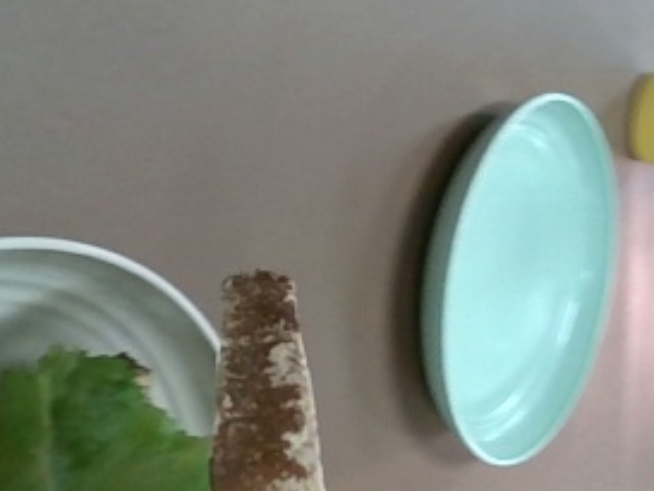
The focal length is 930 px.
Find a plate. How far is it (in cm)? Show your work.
Location: (523, 235)
Edges: (484, 459), (553, 94)
Size in the image = sqrt((553 - 484)**2 + (459 - 94)**2) = 371 px
Physical size ~ 19.7 cm
Distance from the camera = focal length * physical size / size in the image = 930 * 19.7 / 371 = 49.4 cm
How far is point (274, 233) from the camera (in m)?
0.363
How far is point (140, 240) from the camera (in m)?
0.310
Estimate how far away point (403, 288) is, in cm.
44.4
